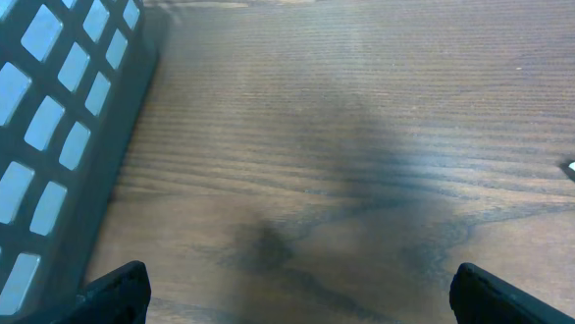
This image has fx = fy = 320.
What's nearer the camera in this picture, the surface at [193, 313] or the surface at [141, 9]?
surface at [193, 313]
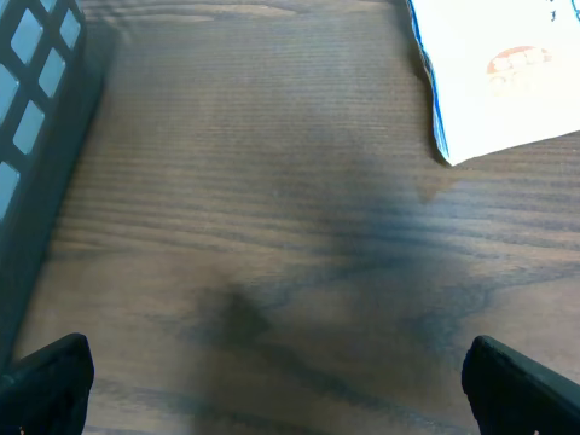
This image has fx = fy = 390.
What's nearer the camera in this picture, the surface at [93, 276] or the surface at [264, 388]?
surface at [264, 388]
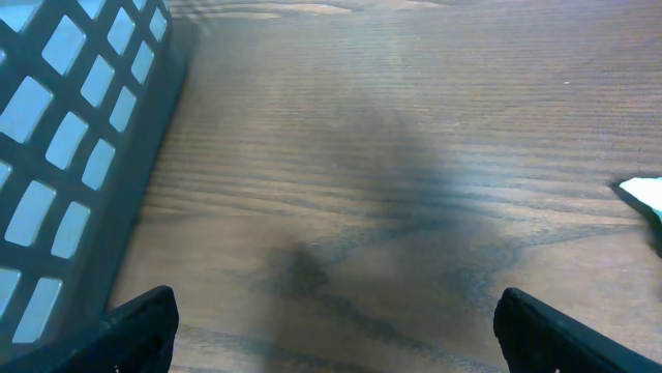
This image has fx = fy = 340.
What's nearer the camera in this picture, the surface at [509, 357] or the surface at [384, 331]?
surface at [509, 357]
